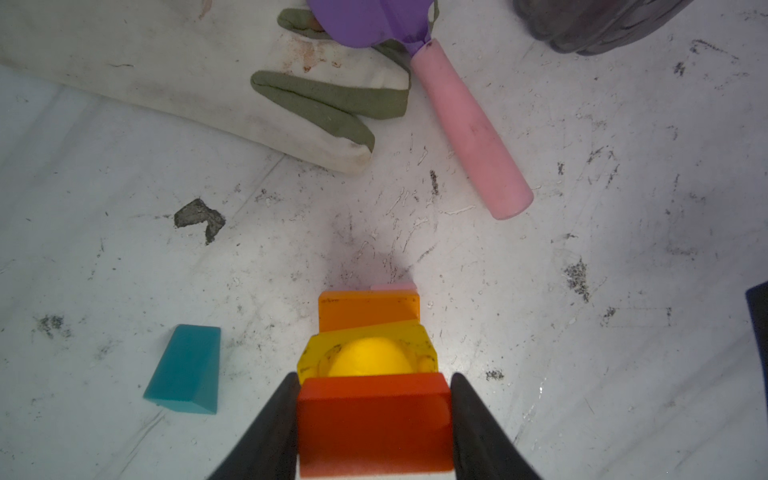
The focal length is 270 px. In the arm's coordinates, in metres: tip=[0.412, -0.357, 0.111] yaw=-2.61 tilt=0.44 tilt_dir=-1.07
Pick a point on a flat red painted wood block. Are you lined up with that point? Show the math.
Flat red painted wood block: at (375, 425)
Where the gripper would land: (374, 393)
Gap right in the picture ~ -0.001 m
Gap up in the picture ~ 0.002 m
Picture right, in the arm's axes = (cos(yaw), sin(yaw)) = (cos(-2.61), sin(-2.61)) = (-0.862, -0.507)
Picture up, in the arm's axes = (-sin(yaw), cos(yaw)) = (0.507, -0.862)
Move = gap right * picture right + gap up * picture up = -0.001 * (-0.862, -0.507) + 0.002 * (0.507, -0.862) = (0.002, -0.001) m
Target = tip + move = (0.412, -0.357) + (0.002, -0.001) = (0.414, -0.358) m
Length of the move = sqrt(0.002**2 + (-0.001)**2) = 0.002 m
Lined up (within 0.02 m)? 0.002 < 0.02, so yes
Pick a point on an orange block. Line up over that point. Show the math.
Orange block: at (369, 309)
Where the gripper would land: (374, 393)
Gap right in the picture ~ -0.003 m
Gap up in the picture ~ 0.011 m
Picture right, in the arm's axes = (cos(yaw), sin(yaw)) = (cos(-2.61), sin(-2.61)) = (-0.862, -0.507)
Picture up, in the arm's axes = (-sin(yaw), cos(yaw)) = (0.507, -0.862)
Move = gap right * picture right + gap up * picture up = -0.003 * (-0.862, -0.507) + 0.011 * (0.507, -0.862) = (0.008, -0.008) m
Target = tip + move = (0.412, -0.357) + (0.008, -0.008) = (0.420, -0.365) m
Length of the move = sqrt(0.008**2 + (-0.008)**2) = 0.011 m
Lined up already (within 0.02 m)? 0.011 < 0.02, so yes
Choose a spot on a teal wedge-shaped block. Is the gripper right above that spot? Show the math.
Teal wedge-shaped block: at (185, 371)
Where the gripper would land: (374, 393)
Gap right in the picture ~ -0.115 m
Gap up in the picture ~ -0.028 m (measured in the arm's xy plane; from this camera angle, the point appears above the landing spot)
Picture right, in the arm's axes = (cos(yaw), sin(yaw)) = (cos(-2.61), sin(-2.61)) = (-0.862, -0.507)
Picture up, in the arm's axes = (-sin(yaw), cos(yaw)) = (0.507, -0.862)
Move = gap right * picture right + gap up * picture up = -0.115 * (-0.862, -0.507) + (-0.028) * (0.507, -0.862) = (0.085, 0.082) m
Target = tip + move = (0.412, -0.357) + (0.085, 0.082) = (0.497, -0.275) m
Length of the move = sqrt(0.085**2 + 0.082**2) = 0.118 m
Lined up (within 0.02 m)? 0.118 >= 0.02, so no
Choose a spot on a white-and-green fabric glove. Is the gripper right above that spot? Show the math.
White-and-green fabric glove: at (209, 79)
Where the gripper would land: (374, 393)
Gap right in the picture ~ -0.097 m
Gap up in the picture ~ 0.137 m
Picture right, in the arm's axes = (cos(yaw), sin(yaw)) = (cos(-2.61), sin(-2.61)) = (-0.862, -0.507)
Picture up, in the arm's axes = (-sin(yaw), cos(yaw)) = (0.507, -0.862)
Move = gap right * picture right + gap up * picture up = -0.097 * (-0.862, -0.507) + 0.137 * (0.507, -0.862) = (0.153, -0.069) m
Target = tip + move = (0.412, -0.357) + (0.153, -0.069) = (0.565, -0.426) m
Length of the move = sqrt(0.153**2 + (-0.069)**2) = 0.168 m
Lined up (within 0.02 m)? 0.168 >= 0.02, so no
